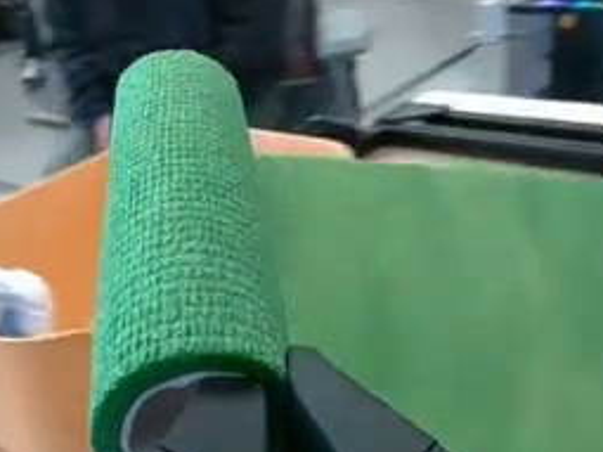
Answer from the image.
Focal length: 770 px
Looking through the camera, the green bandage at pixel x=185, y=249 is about 11.2cm away.
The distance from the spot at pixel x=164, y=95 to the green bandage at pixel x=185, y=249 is 5.2cm.
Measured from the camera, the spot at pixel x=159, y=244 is 11.4cm away.
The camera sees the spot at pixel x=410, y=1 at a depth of 435.0cm.
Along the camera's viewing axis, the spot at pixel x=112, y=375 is 9.6cm out.
